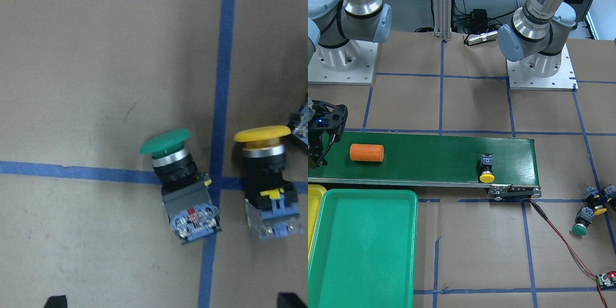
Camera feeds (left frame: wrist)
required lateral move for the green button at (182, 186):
right
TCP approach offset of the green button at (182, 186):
9.0 centimetres
